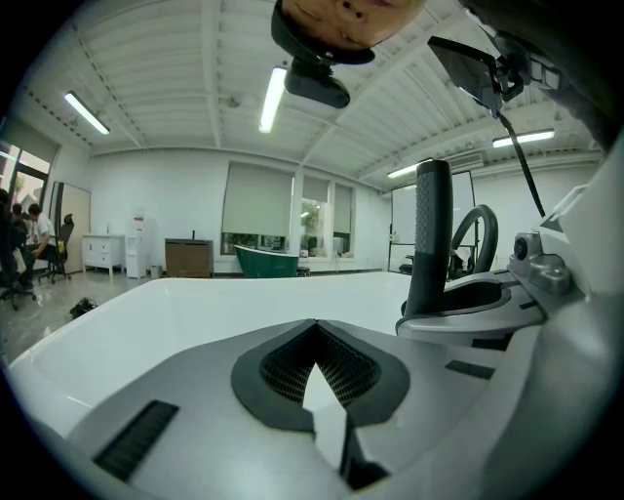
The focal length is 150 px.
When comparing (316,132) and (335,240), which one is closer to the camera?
(316,132)

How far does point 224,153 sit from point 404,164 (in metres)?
4.070

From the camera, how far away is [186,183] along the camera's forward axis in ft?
7.688

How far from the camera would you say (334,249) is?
13.229 feet

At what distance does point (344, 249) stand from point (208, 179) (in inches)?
150.35

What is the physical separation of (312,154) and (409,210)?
96.65 inches

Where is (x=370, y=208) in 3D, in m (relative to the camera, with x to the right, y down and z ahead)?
(1.778, -1.248, 4.379)

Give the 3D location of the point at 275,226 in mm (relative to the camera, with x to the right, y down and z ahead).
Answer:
(-903, -513, 3330)

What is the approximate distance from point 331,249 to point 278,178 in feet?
7.343

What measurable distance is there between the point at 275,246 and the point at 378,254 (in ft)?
10.804

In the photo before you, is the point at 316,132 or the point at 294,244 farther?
the point at 294,244

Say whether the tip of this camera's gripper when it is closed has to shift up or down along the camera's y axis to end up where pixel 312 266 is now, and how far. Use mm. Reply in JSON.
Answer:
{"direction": "down", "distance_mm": 392}

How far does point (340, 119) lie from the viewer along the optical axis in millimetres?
1814

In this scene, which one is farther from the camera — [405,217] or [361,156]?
[361,156]

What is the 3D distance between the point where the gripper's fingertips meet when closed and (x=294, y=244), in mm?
3391

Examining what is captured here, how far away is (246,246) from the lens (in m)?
3.090

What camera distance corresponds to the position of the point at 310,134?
239.3 centimetres

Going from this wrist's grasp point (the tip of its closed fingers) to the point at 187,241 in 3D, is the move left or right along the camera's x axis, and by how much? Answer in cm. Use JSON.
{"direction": "left", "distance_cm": 207.8}

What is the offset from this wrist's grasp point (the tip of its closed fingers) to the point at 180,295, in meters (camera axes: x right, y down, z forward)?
(-0.571, 0.146, 0.370)

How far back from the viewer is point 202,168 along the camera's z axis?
244.8 centimetres

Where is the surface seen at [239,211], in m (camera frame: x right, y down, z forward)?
(-1.615, -0.792, 2.926)

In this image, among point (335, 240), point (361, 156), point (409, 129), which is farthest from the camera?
point (335, 240)

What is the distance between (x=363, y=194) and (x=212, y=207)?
4010 millimetres

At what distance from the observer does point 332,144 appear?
2.657 meters

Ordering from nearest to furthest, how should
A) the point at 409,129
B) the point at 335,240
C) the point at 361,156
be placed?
the point at 409,129 < the point at 361,156 < the point at 335,240

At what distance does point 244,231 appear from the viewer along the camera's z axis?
3024 millimetres

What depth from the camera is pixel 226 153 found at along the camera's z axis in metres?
2.631
